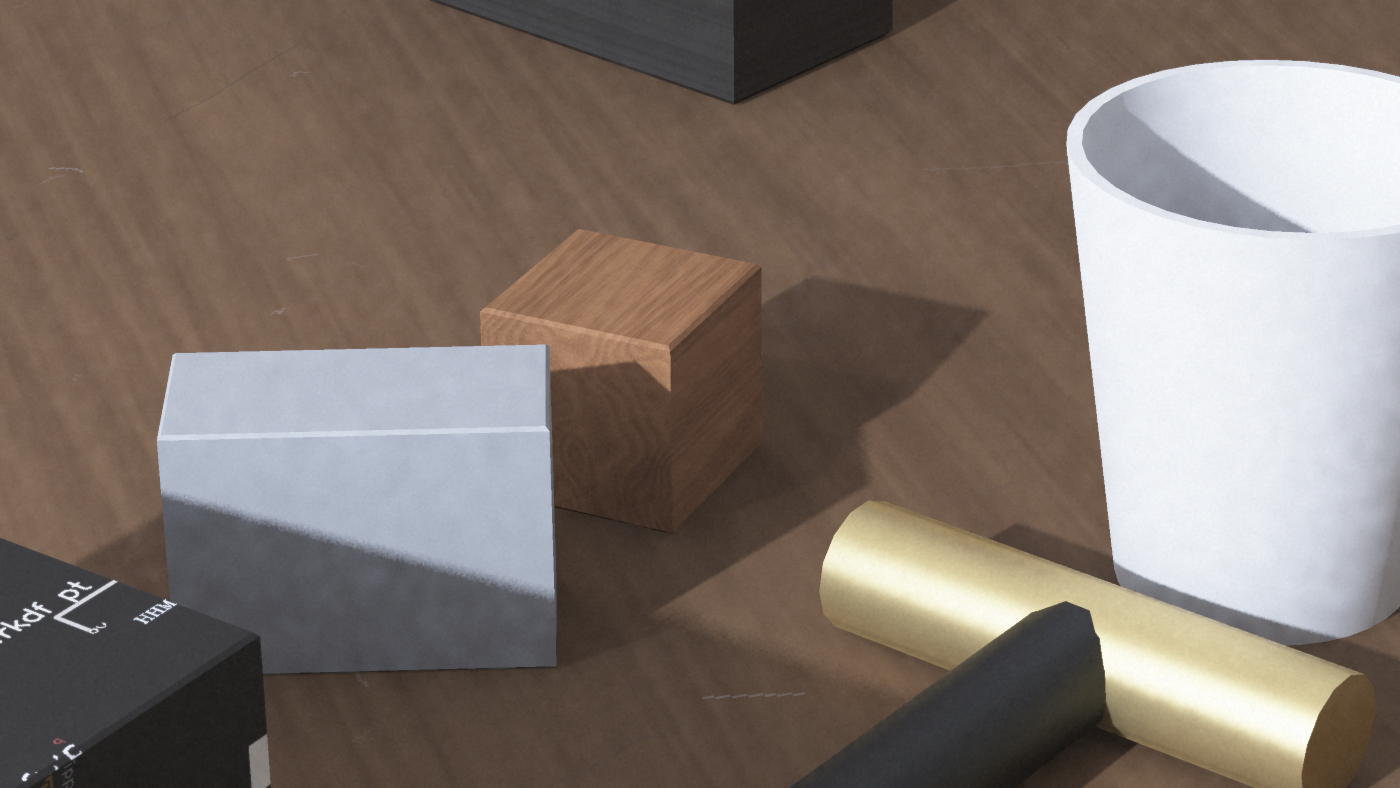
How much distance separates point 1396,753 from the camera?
2.496ft

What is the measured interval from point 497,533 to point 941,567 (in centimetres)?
8.7

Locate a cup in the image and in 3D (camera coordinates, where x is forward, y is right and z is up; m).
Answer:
(1247, 338), at (0.756, 0.104, 0.011)

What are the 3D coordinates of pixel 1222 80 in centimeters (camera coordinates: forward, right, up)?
(81.5, 10.7, 6.4)

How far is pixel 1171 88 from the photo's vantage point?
812mm

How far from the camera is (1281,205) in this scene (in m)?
0.824

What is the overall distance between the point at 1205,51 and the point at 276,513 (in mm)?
386

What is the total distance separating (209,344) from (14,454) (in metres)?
0.065

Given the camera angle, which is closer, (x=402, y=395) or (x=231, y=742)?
(x=231, y=742)

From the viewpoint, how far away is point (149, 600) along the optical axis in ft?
2.036

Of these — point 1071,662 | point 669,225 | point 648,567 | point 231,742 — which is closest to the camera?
point 231,742

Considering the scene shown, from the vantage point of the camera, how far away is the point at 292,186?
99.8cm

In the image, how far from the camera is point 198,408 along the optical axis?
774 mm

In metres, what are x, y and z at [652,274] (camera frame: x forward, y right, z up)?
(0.848, -0.010, 0.025)

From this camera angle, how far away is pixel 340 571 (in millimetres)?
779

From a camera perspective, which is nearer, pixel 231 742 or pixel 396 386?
pixel 231 742

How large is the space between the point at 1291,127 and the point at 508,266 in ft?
0.714

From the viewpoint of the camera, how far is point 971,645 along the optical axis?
0.771 m
